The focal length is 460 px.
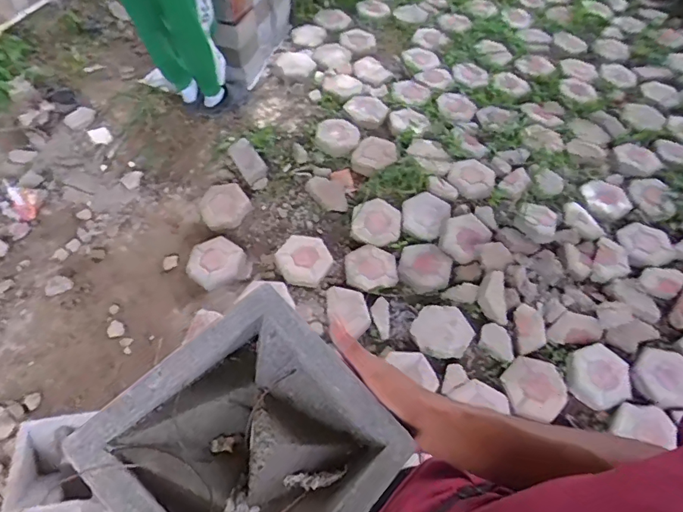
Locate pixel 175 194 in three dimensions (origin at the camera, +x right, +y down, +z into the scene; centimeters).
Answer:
(-72.8, -27.1, 201.5)

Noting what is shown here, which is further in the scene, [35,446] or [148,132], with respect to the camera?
[148,132]

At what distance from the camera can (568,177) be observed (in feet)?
7.314

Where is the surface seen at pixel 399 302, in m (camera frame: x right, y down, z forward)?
(0.222, 0.180, 1.754)

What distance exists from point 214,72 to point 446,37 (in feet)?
4.485

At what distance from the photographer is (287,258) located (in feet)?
5.803

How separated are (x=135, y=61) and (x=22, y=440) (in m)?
2.020

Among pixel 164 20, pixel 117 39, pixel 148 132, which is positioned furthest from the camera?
pixel 117 39

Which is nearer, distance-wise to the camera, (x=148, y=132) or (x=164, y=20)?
(x=164, y=20)

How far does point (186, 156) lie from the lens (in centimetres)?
203.9

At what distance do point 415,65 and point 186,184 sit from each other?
1.355 m

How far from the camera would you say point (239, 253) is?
1.810m

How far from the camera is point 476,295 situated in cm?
177.2

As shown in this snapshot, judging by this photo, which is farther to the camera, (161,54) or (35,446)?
(161,54)

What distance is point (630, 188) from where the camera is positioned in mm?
2210

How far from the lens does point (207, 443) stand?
0.398 metres

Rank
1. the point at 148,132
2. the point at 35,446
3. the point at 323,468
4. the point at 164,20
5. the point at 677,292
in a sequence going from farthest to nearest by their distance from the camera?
the point at 148,132, the point at 677,292, the point at 164,20, the point at 35,446, the point at 323,468

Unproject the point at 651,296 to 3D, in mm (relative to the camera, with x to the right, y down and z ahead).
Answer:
(1237, 161, 1822)

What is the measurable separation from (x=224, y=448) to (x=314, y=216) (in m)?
1.545

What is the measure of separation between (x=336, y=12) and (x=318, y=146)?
107.5 centimetres

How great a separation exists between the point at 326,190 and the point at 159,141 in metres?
0.802

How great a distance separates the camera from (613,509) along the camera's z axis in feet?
0.796

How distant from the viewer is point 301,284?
176.1 centimetres
